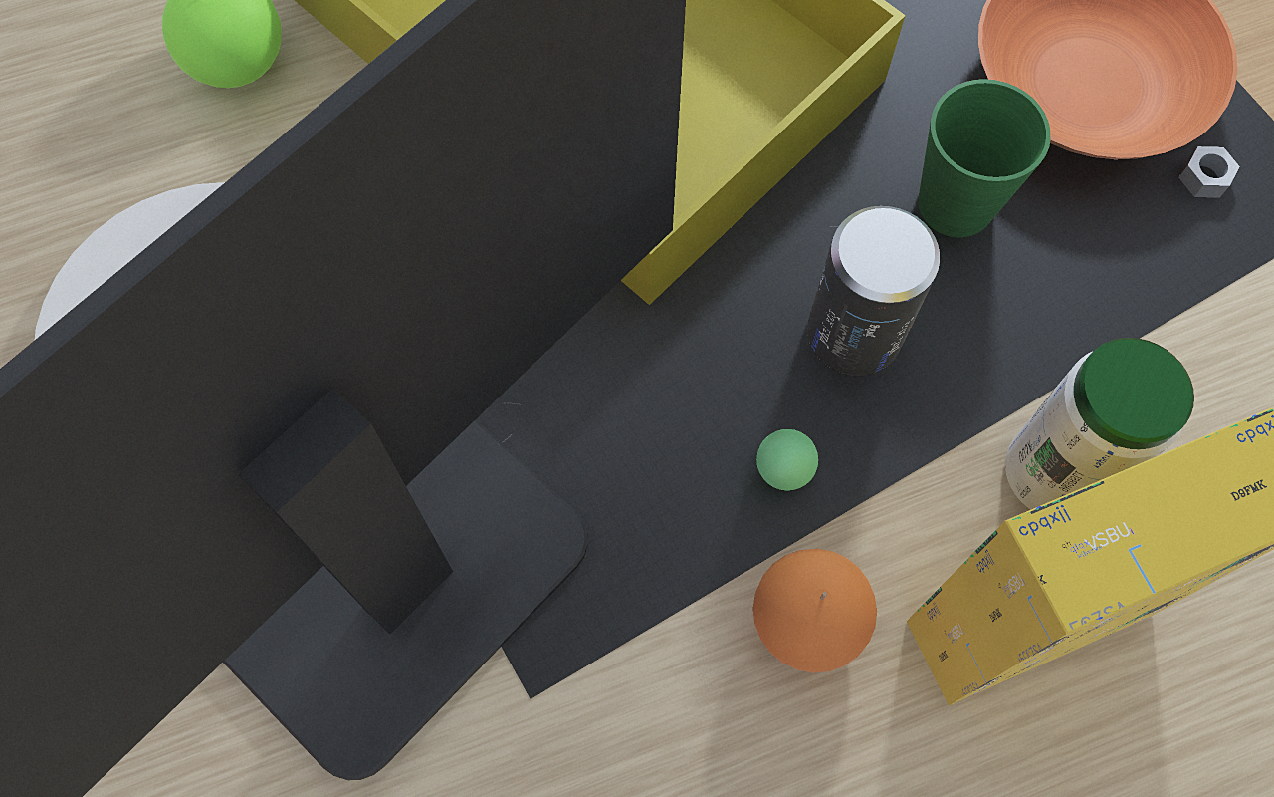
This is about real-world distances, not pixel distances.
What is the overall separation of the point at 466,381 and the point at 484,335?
3.5 cm

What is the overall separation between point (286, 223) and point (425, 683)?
40.7 centimetres

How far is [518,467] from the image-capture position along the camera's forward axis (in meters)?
0.832

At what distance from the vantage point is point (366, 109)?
0.442m

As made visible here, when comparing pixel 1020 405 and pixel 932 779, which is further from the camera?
pixel 1020 405

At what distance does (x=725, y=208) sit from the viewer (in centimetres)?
87.1

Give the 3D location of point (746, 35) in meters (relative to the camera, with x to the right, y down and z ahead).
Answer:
(0.084, -0.277, 0.967)

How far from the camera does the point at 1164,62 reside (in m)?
0.951

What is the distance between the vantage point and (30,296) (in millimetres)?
889

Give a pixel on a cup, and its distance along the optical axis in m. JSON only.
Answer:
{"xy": [981, 145], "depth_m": 0.893}

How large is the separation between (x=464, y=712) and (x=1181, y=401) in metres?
0.460

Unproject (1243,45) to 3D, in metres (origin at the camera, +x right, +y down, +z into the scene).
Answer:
(0.876, -0.509, 1.827)

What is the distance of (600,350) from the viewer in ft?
2.868

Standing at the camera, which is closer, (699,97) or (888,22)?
(888,22)

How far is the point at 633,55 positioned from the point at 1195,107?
1.761 ft

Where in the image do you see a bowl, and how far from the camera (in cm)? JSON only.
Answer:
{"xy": [1115, 69], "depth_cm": 95.5}

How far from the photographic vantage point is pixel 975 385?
86.5cm

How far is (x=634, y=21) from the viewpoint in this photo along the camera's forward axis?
21.80 inches

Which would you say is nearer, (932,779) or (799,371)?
(932,779)
